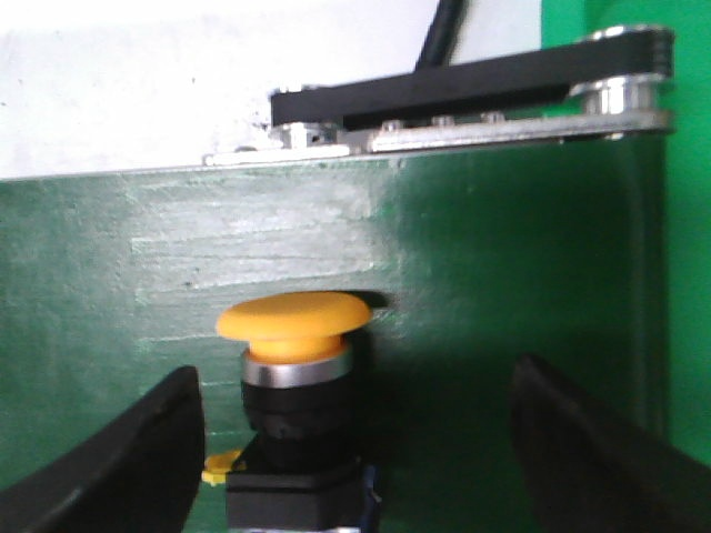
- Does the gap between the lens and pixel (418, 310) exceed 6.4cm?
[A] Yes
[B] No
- A
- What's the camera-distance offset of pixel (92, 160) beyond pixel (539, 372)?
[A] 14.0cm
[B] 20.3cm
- A
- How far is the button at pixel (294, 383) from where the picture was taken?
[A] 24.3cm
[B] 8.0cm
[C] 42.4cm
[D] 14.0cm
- D
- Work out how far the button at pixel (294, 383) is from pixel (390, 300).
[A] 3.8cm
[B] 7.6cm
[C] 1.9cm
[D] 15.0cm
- A
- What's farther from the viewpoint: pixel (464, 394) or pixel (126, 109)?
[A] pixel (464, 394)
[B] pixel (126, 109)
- B
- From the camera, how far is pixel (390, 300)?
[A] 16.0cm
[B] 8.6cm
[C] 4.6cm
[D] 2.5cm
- A
